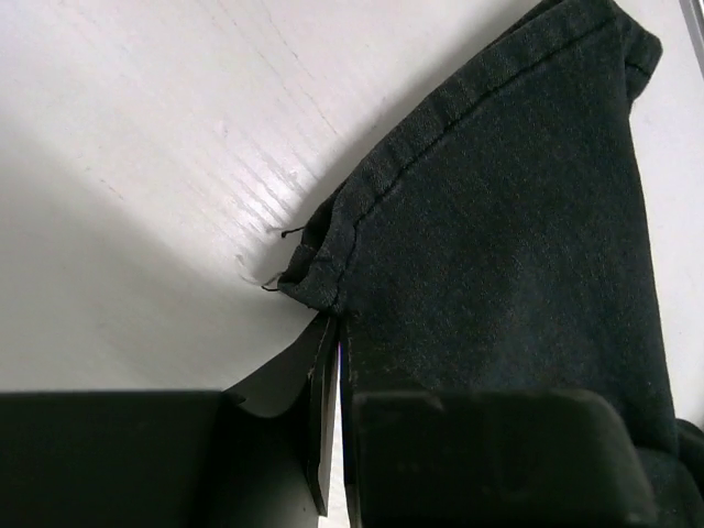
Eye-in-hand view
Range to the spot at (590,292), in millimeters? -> 187
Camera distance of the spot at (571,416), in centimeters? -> 3.2
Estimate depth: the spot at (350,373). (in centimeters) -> 8.9
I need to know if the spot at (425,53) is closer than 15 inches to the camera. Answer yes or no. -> yes
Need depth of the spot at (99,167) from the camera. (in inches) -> 4.6
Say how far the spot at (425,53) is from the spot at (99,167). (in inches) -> 4.5
